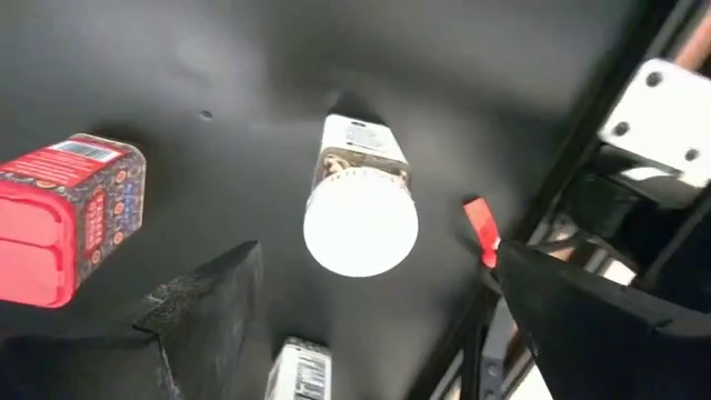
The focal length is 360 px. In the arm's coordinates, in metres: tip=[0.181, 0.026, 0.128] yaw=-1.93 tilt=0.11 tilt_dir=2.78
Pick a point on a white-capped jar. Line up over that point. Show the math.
White-capped jar: pixel (358, 217)
Spot straight below the gripper: (381, 209)
Error right in the image ≈ -0.009 m
Error up in the image ≈ -0.002 m
Image right, in the arm's axes = (cos(yaw), sin(yaw)) = (cos(-1.93), sin(-1.93)) = (-0.352, -0.936)
Image up, in the arm's axes = (-sin(yaw), cos(yaw)) = (0.936, -0.352)
Move = error right · image right + error up · image up = -0.009 · (-0.352, -0.936) + (-0.002) · (0.936, -0.352) = (0.001, 0.009) m
Goal = tip + move = (0.181, 0.026) + (0.001, 0.009) = (0.182, 0.035) m
Length of the move = √(0.001² + 0.009²) = 0.009 m
Already lined up (within 0.02 m)? 0.009 < 0.02, so yes
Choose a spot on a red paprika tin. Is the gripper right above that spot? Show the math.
Red paprika tin: pixel (67, 217)
Spot straight below the gripper: (381, 209)
Error right in the image ≈ -0.145 m
Error up in the image ≈ -0.017 m
Image right, in the arm's axes = (cos(yaw), sin(yaw)) = (cos(-1.93), sin(-1.93)) = (-0.352, -0.936)
Image up, in the arm's axes = (-sin(yaw), cos(yaw)) = (0.936, -0.352)
Move = error right · image right + error up · image up = -0.145 · (-0.352, -0.936) + (-0.017) · (0.936, -0.352) = (0.035, 0.142) m
Goal = tip + move = (0.181, 0.026) + (0.035, 0.142) = (0.216, 0.168) m
Length of the move = √(0.035² + 0.142²) = 0.146 m
Lined up (within 0.02 m)? 0.146 ≥ 0.02, so no
